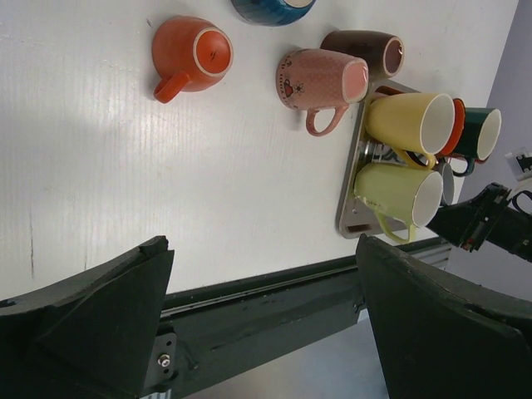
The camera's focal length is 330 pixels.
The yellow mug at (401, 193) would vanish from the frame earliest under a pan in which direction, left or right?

left

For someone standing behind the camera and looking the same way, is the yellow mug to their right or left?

right

